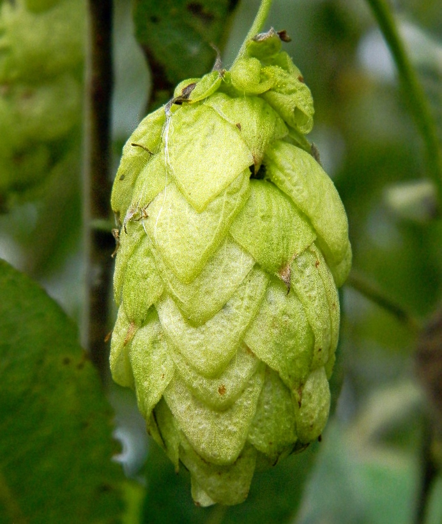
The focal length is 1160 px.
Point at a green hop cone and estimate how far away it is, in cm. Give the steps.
Position in the image: (228, 272)
Edge pixels: (222, 502), (257, 36)
Size in the image = sqrt((257 - 222)^2 + (502 - 36)^2) = 467 px
Actual size: about 4.4 cm
Depth = focal length * actual size / size in the image = 1160 * 4.4 / 467 = 10.9 cm
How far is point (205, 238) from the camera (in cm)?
10.6
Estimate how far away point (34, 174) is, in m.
0.16
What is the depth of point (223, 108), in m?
0.11
